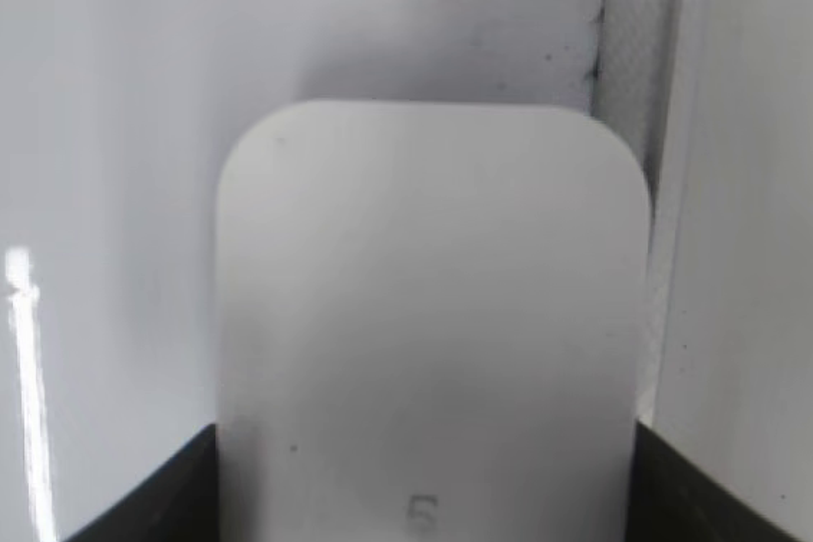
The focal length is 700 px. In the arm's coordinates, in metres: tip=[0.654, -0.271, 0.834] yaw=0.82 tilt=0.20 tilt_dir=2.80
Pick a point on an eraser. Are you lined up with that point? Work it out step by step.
Eraser: at (430, 360)
Going straight down, the gripper lands at: (418, 466)
Offset right in the image ≈ 0.003 m
Offset up in the image ≈ 0.025 m
Image right, in the arm's axes = (cos(yaw), sin(yaw)) = (cos(0.82), sin(0.82)) = (0.682, 0.731)
Image up, in the arm's axes = (-sin(yaw), cos(yaw)) = (-0.731, 0.682)
Move = offset right · image right + offset up · image up = 0.003 · (0.682, 0.731) + 0.025 · (-0.731, 0.682) = (-0.016, 0.019) m
Goal = tip + move = (0.654, -0.271) + (-0.016, 0.019) = (0.638, -0.252) m
Length of the move = √((-0.016)² + 0.019²) = 0.025 m
Lined up (within 0.02 m)? 0.025 ≥ 0.02, so no
